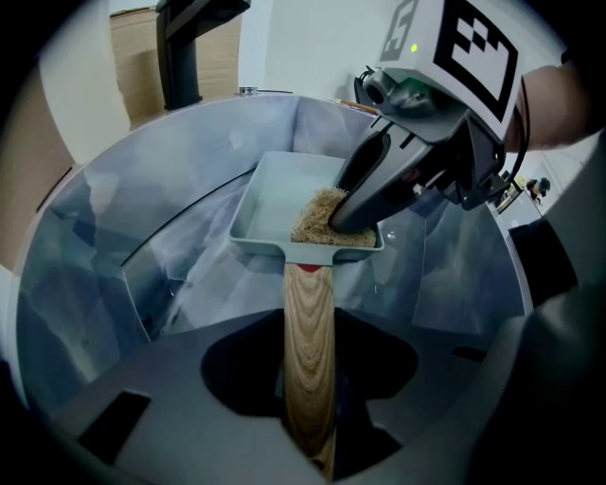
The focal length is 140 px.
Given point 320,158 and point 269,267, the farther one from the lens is point 320,158.
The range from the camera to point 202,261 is 15 centimetres.
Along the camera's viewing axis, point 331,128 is 24 centimetres out.
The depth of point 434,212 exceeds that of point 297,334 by 14 centimetres.
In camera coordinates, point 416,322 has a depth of 12 centimetres.
